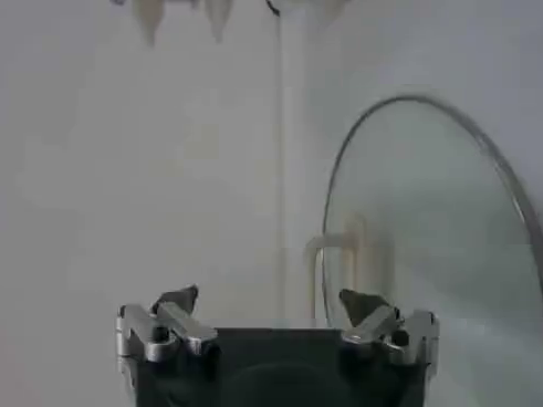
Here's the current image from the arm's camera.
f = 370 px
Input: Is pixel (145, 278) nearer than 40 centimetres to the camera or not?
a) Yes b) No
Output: b
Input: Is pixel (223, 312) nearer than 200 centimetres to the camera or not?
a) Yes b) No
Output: a
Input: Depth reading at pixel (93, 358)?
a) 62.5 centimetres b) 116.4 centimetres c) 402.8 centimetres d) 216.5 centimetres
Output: a
